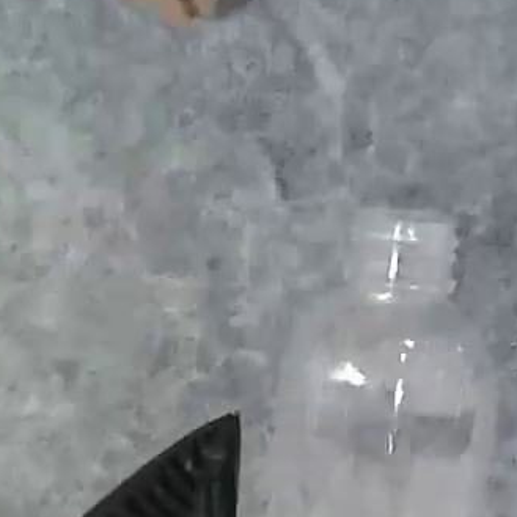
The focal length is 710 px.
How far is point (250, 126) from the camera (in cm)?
13.8
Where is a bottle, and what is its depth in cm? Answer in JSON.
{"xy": [384, 423], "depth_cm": 15.4}
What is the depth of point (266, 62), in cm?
13.5
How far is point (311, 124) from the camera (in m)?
0.14
